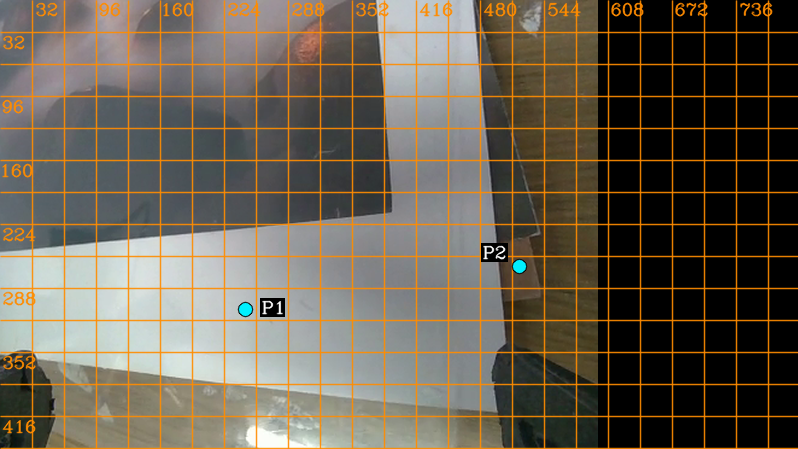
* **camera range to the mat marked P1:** 0.157 m
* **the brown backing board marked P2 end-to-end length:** 0.015 m
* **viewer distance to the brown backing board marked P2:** 0.115 m
